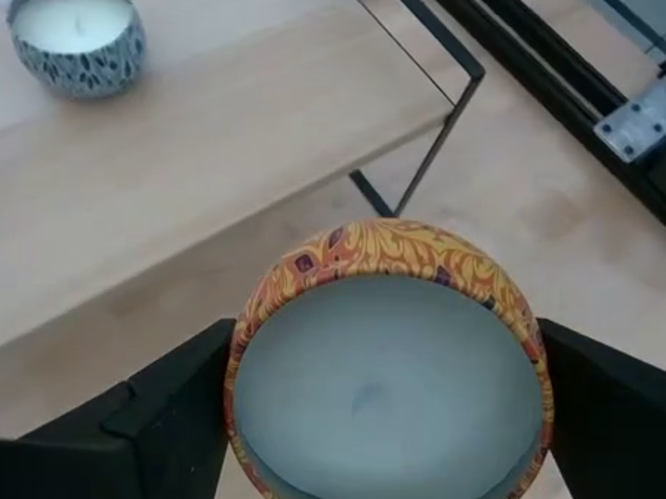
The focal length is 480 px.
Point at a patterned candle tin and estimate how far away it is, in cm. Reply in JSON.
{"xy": [389, 327], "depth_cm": 8.7}
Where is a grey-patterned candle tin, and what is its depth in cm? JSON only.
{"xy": [93, 74], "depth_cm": 23.5}
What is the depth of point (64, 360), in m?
0.340
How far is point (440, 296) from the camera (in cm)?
8.4
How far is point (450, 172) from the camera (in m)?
0.462
